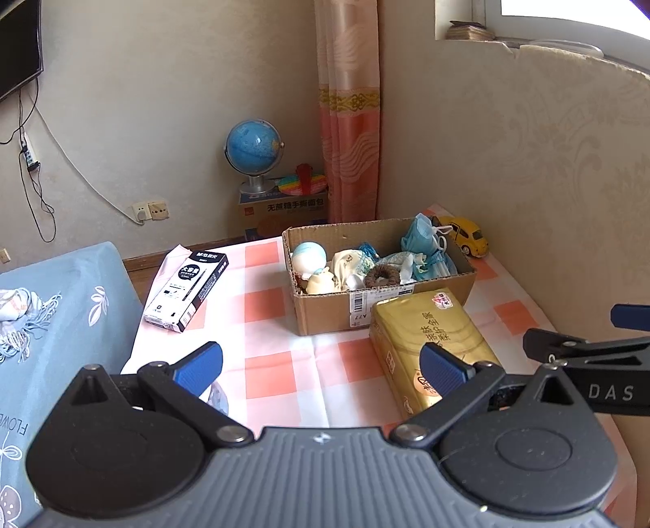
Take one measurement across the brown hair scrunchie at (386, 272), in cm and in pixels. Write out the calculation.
Actual size ≈ 4.2 cm
Opposite edges: (365, 277), (399, 273)
Size in the image = √((399 - 365)² + (277 - 273)²) = 34 px
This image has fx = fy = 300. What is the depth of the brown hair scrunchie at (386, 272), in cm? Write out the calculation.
Distance = focal length · actual size / size in the image = 300 · 4.2 / 34 = 37.1 cm
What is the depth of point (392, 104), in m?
0.730
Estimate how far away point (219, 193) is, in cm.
125.0
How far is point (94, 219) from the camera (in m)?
1.139
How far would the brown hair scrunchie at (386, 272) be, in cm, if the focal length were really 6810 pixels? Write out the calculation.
Distance = focal length · actual size / size in the image = 6810 · 4.2 / 34 = 841.2 cm
